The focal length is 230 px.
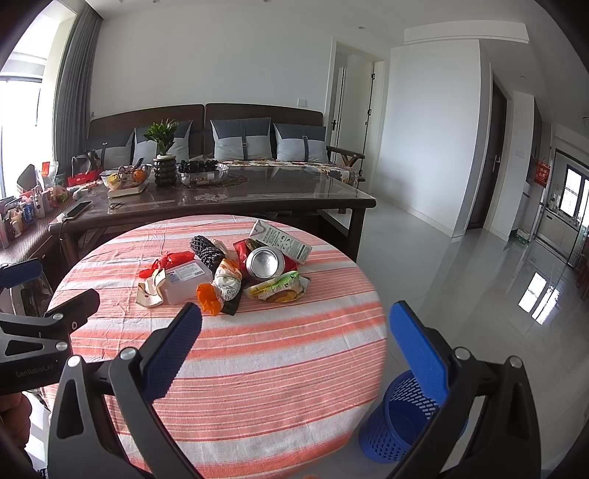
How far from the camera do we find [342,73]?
2951mm

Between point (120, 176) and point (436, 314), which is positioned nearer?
point (120, 176)

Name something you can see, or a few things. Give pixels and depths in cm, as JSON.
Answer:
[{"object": "glossy tiled floor", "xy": [478, 276], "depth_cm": 139.4}]

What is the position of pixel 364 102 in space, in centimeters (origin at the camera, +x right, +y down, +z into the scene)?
(105.8, -210.6, 278.7)

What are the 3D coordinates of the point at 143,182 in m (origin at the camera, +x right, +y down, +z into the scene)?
(-0.631, -0.258, 0.778)

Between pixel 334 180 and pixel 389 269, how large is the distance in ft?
2.279

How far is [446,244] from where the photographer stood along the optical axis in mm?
1875

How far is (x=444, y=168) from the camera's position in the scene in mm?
1988

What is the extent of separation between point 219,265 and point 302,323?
6.41 inches

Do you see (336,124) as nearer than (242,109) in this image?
No

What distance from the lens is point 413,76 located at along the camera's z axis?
1.965m

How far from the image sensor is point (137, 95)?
1.501 metres

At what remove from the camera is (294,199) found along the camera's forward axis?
0.779 metres

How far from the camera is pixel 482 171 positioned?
1.886 meters

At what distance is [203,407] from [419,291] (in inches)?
52.48

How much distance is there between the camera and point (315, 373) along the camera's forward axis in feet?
0.828

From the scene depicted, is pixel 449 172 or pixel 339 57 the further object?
pixel 339 57

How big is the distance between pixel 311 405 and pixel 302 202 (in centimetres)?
66.7
